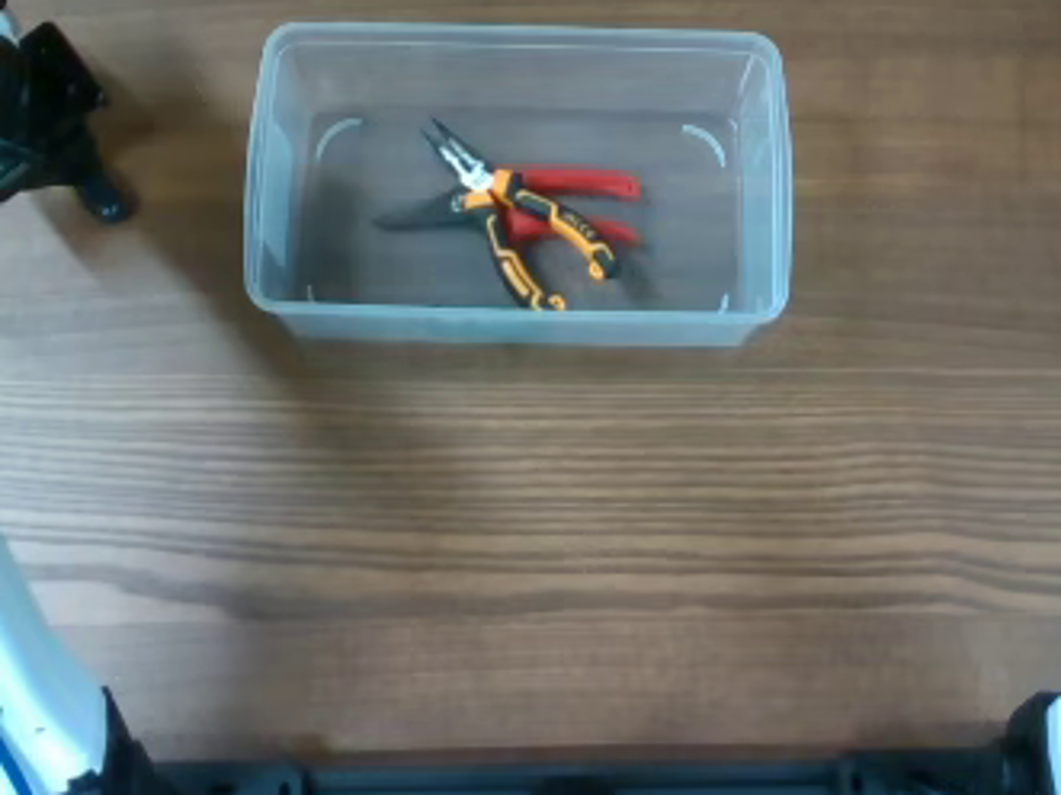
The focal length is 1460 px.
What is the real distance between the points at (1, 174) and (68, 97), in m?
0.059
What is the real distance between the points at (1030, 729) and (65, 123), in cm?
61.5
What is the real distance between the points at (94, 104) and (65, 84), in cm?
2.4
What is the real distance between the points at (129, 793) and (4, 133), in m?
0.369
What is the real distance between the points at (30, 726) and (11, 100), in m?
0.349
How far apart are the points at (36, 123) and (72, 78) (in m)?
0.036
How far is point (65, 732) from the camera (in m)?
0.657
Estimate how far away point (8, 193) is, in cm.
86.9
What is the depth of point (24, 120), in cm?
83.3
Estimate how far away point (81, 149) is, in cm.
87.6
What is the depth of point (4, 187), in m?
0.862
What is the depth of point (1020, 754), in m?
0.708
